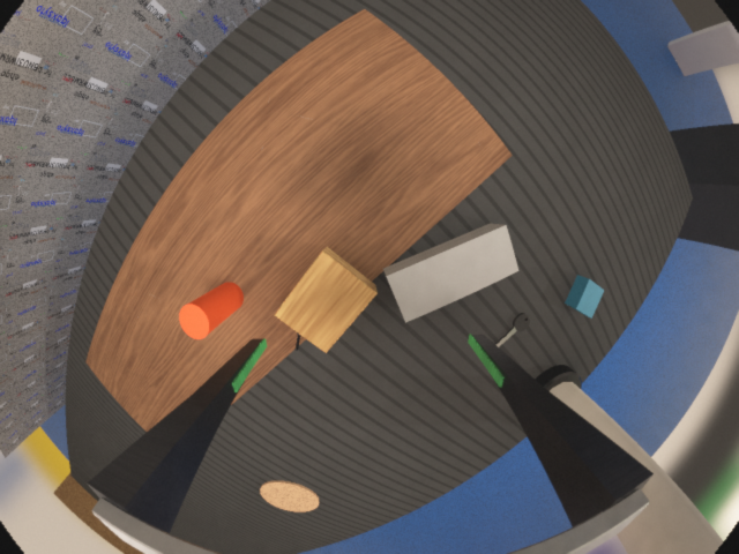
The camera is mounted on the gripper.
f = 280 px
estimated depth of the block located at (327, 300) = 0.214 m
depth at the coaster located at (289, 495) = 0.308 m
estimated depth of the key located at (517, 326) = 0.255 m
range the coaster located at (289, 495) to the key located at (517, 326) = 0.392 m
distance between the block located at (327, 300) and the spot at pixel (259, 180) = 0.121 m
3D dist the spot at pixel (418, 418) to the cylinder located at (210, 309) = 0.242 m
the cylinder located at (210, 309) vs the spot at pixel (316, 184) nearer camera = The cylinder located at (210, 309)
